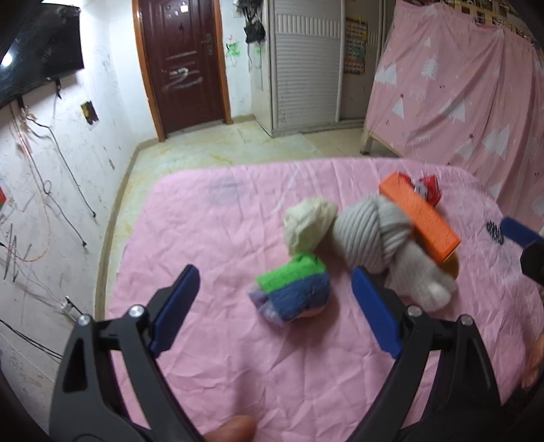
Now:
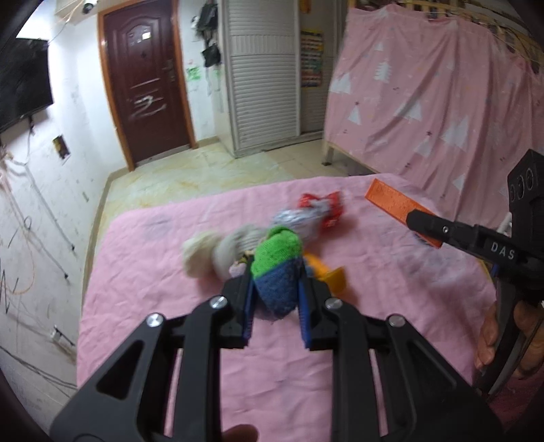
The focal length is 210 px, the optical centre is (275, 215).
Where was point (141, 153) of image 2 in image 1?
[173, 125]
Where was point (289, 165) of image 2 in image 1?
[327, 150]
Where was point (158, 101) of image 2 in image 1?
[195, 74]
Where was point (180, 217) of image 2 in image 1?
[257, 181]
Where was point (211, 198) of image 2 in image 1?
[294, 163]
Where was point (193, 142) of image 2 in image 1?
[228, 117]
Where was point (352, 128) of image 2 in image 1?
[395, 120]
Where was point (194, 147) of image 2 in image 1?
[229, 122]
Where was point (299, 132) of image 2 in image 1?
[338, 118]
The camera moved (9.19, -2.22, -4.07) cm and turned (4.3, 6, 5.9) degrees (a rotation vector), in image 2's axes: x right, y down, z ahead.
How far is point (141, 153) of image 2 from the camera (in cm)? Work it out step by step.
In image 1: (173, 125)
Lens distortion: too large to triangulate
Depth by eye: about 204.8 cm
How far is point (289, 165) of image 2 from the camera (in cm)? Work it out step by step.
In image 1: (327, 150)
Lens distortion: small
With the camera's turn undone = (327, 150) rotated by (-4.3, -6, -5.9) degrees = (298, 164)
Shift in x = 298 - 289 = 9 px, too small to triangulate
Depth by eye: about 192.4 cm
